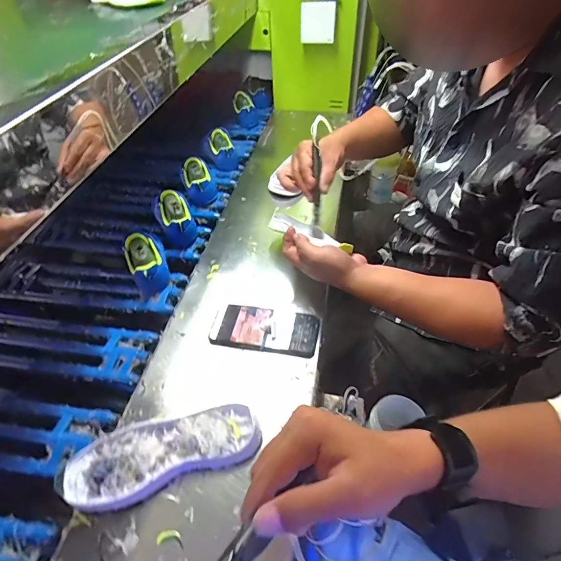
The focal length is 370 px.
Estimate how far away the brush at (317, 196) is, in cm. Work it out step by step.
Edges: (316, 141), (316, 237)
Physical size across the line of sight ≈ 16.4 cm
Apparent size = 237 − 141 = 96 px
Depth = focal length × physical size ÷ apparent size = 370 × 16.4 ÷ 96 = 63.2 cm
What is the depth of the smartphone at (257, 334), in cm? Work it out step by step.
Edges: (213, 322), (318, 337)
Physical size across the line of sight ≈ 16.1 cm
Apparent size = √((318 − 213)² + (337 − 322)²) = 106 px
Depth = focal length × physical size ÷ apparent size = 370 × 16.1 ÷ 106 = 56.2 cm
